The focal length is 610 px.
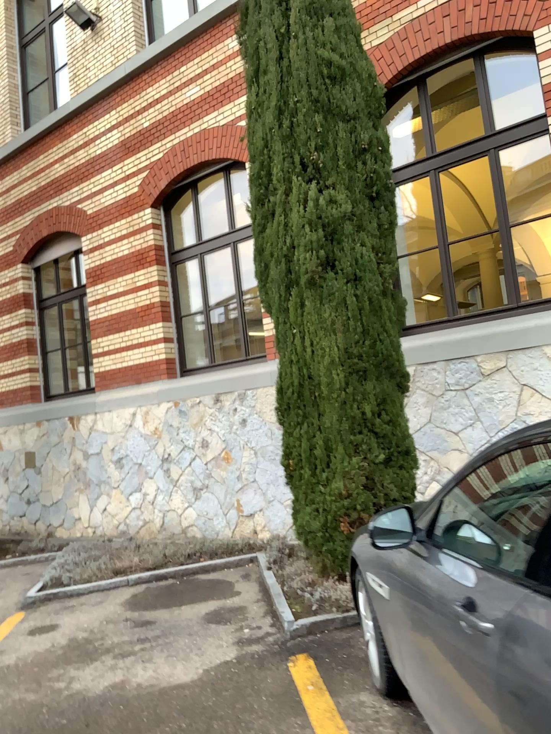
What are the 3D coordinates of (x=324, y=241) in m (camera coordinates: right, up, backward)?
(0.37, 0.86, -4.48)

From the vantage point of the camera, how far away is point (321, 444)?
4.46 metres

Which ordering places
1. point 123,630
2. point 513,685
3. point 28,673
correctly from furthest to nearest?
1. point 123,630
2. point 28,673
3. point 513,685

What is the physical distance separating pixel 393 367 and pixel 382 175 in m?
1.49

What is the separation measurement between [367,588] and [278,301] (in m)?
2.37

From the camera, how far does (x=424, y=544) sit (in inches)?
88.0

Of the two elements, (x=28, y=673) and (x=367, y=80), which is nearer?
(x=28, y=673)

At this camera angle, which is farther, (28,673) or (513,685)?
(28,673)

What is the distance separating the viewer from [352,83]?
4.66 meters

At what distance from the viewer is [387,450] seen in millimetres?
4406

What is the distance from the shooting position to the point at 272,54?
477 cm

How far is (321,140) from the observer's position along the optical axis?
458cm

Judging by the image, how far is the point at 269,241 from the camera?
4.70 m

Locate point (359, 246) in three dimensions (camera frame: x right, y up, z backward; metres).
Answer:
(0.62, 0.82, -4.50)

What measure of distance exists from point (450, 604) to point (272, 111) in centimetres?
397

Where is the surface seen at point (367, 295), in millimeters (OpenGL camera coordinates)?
(673, 461, -4434)

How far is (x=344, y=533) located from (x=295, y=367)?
1.25 m

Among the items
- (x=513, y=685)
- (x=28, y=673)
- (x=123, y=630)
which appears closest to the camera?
(x=513, y=685)

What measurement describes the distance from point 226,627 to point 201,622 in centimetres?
29

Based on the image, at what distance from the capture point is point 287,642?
3895mm

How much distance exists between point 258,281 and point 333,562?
2.18 meters

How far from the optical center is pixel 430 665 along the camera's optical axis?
2.11 m
